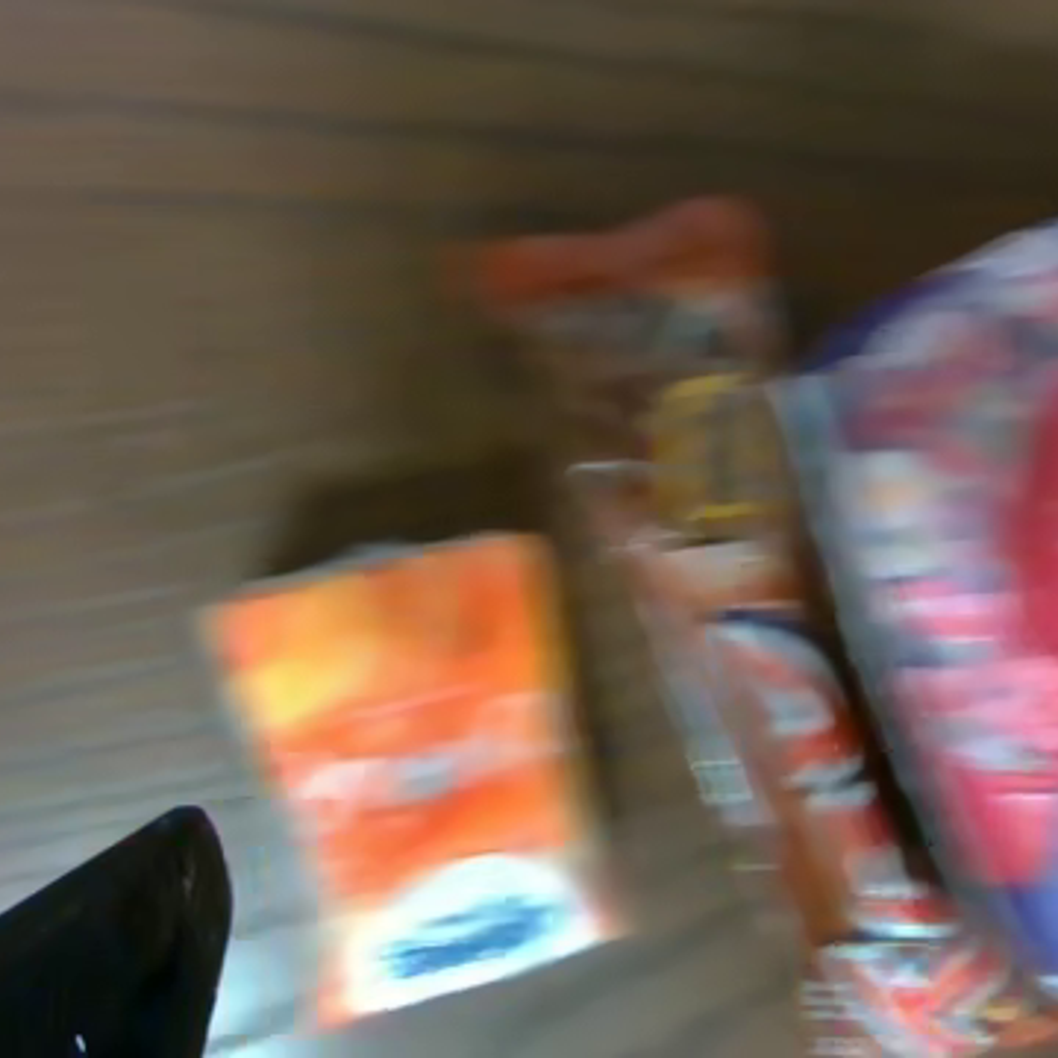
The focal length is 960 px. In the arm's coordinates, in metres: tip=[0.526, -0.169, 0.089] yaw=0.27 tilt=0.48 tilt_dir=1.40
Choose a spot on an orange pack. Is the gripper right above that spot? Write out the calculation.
Orange pack: at (395, 665)
Where the gripper would land: (563, 753)
Gap right in the image ≈ -0.024 m
Gap up in the image ≈ 0.014 m
Image right, in the arm's axes = (cos(yaw), sin(yaw)) = (cos(0.27), sin(0.27)) = (0.964, 0.267)
Image up, in the arm's axes = (-sin(yaw), cos(yaw)) = (-0.267, 0.964)
Move = gap right × image right + gap up × image up = -0.024 × (0.964, 0.267) + 0.014 × (-0.267, 0.964) = (-0.027, 0.007) m
New position = tip + move = (0.526, -0.169) + (-0.027, 0.007) = (0.499, -0.162) m
Length of the move = √((-0.027)² + 0.007²) = 0.028 m
Lined up (within 0.02 m)? 0.028 ≥ 0.02, so no
